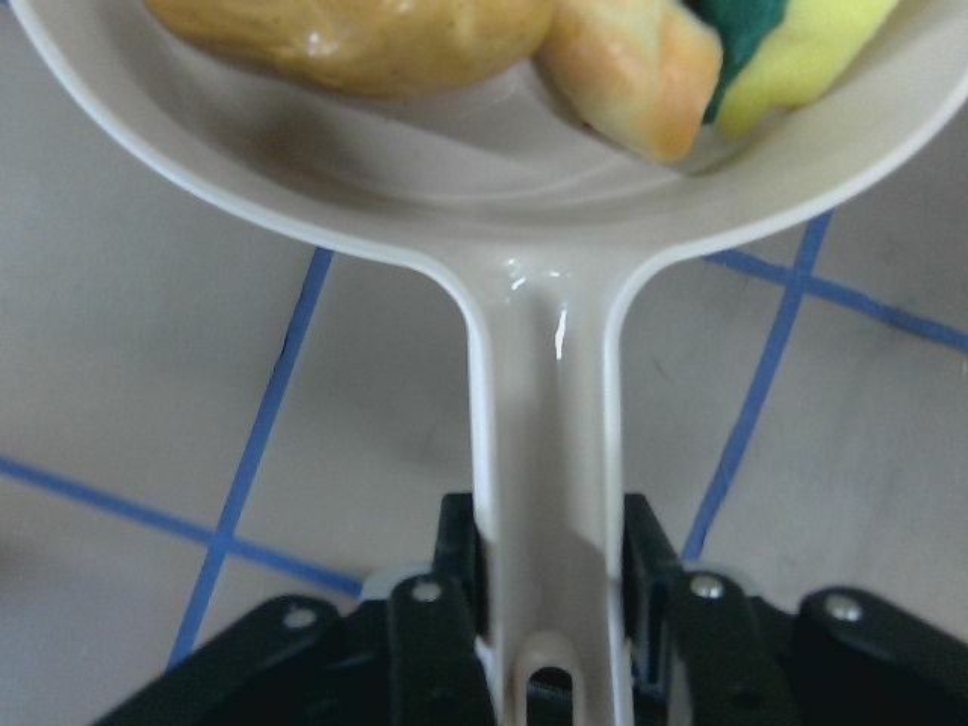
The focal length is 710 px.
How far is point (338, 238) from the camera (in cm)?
14.1
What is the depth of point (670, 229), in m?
0.151
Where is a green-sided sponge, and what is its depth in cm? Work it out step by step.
Position in the image: (822, 34)
Endpoints: (769, 34), (830, 84)
Apparent span = √((830 − 769)² + (84 − 34)²) = 79 px
Real span ≈ 1.9 cm
Depth = focal length × real span / apparent span = 710 × 1.9 / 79 = 17.1 cm
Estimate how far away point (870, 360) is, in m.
0.353
